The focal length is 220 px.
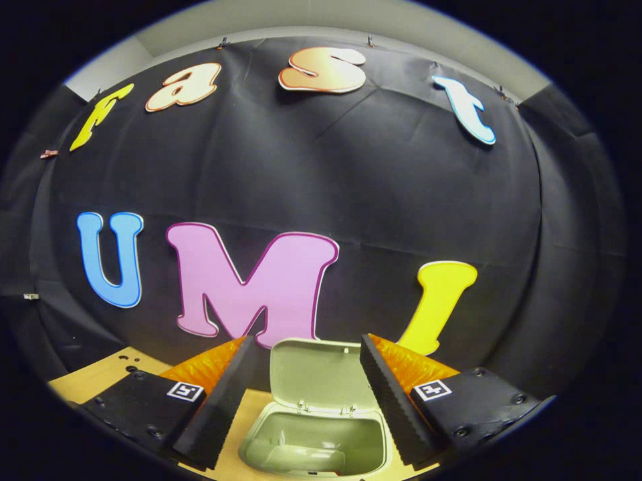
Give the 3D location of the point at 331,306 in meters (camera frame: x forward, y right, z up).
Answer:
(0.395, 0.021, -0.142)

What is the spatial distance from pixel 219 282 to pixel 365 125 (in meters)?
0.444

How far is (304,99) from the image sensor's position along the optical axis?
34.3cm

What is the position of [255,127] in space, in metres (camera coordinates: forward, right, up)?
(0.346, -0.121, 0.248)

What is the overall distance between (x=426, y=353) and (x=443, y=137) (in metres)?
0.570

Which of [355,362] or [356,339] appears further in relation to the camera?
[356,339]

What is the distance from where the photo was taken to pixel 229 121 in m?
0.340

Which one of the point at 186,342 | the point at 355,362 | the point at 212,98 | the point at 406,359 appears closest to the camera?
the point at 406,359

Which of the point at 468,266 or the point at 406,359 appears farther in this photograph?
the point at 468,266

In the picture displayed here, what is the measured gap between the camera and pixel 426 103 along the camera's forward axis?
33.9cm

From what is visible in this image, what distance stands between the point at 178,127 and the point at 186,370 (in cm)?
50.0

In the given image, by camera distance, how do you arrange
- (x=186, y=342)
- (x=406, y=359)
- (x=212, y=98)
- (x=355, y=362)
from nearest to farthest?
(x=406, y=359) → (x=355, y=362) → (x=212, y=98) → (x=186, y=342)

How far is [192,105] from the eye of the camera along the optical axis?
323 mm

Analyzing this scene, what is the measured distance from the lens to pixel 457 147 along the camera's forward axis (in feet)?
1.156

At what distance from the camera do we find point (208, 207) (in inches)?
14.20

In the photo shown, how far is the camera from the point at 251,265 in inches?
14.83

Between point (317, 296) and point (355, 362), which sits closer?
point (355, 362)

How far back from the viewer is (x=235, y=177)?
0.356 m

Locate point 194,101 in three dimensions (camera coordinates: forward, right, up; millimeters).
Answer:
(326, -278, 369)

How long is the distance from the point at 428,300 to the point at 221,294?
0.424 m

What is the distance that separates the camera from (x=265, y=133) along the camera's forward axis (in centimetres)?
34.9

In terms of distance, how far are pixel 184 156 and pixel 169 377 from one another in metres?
0.439

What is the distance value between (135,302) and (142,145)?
45.5 centimetres
